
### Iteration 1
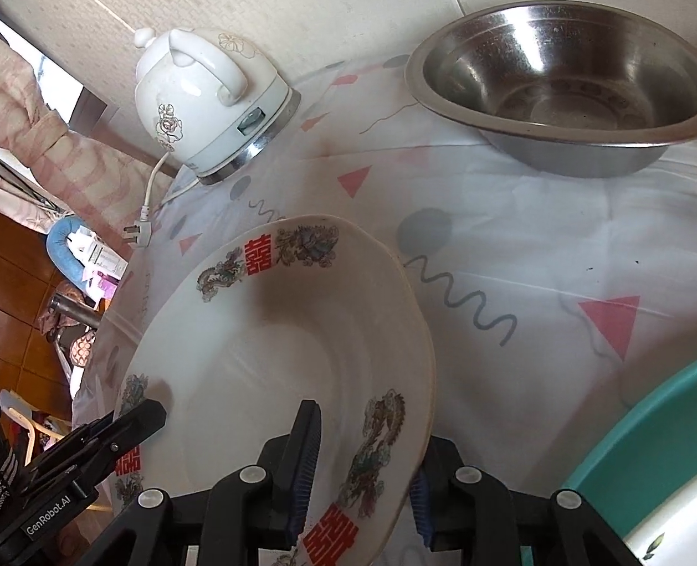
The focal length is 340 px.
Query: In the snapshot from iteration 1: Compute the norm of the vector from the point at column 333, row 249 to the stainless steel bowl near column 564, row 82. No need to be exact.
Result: Around 194 millimeters.
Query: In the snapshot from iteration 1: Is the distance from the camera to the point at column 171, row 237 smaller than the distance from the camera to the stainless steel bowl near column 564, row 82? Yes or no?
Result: No.

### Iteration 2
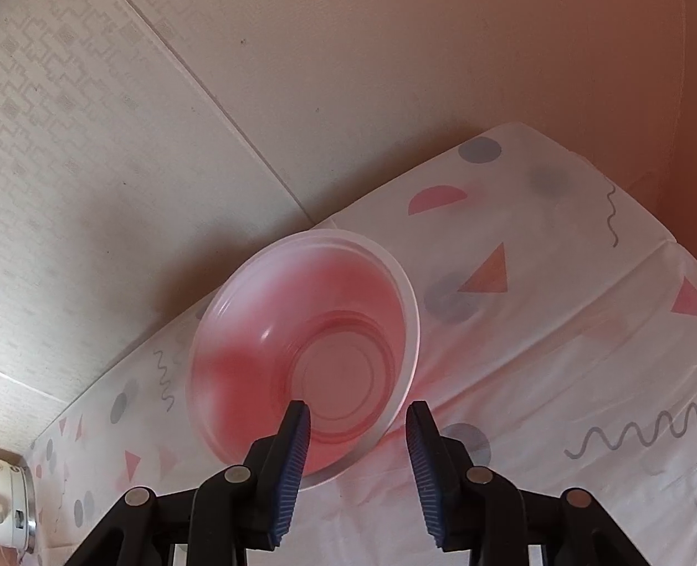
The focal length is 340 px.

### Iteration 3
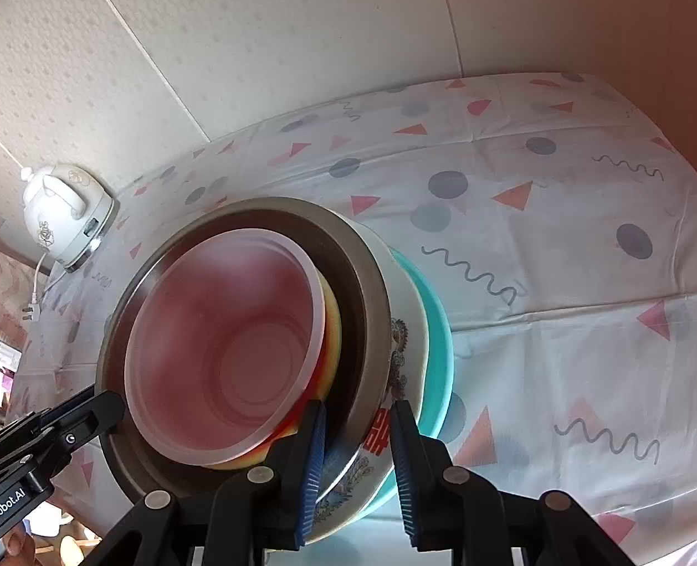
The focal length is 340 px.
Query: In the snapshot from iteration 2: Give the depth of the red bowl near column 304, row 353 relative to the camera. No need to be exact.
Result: Around 188 millimeters.
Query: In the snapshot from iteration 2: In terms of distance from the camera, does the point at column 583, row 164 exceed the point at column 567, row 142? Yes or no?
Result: No.
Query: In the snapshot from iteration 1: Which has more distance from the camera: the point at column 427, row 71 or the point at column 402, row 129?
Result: The point at column 402, row 129.
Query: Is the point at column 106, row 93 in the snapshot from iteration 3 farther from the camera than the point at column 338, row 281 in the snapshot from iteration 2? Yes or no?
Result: Yes.
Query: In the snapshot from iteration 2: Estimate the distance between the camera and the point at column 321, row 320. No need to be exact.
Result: Around 185 millimeters.
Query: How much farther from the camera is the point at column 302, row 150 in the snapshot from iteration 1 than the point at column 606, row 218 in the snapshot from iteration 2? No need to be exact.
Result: 128 millimeters.
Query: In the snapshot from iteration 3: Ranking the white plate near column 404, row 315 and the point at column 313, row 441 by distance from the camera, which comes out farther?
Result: The white plate near column 404, row 315.
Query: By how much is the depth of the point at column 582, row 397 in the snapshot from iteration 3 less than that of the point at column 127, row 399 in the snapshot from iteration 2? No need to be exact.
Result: 106 millimeters.
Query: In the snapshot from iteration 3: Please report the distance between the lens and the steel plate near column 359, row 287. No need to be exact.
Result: Around 136 millimeters.
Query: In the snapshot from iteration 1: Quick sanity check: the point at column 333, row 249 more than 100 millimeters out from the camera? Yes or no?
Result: Yes.
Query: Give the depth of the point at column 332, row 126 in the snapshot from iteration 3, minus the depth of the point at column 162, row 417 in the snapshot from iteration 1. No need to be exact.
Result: 197 millimeters.
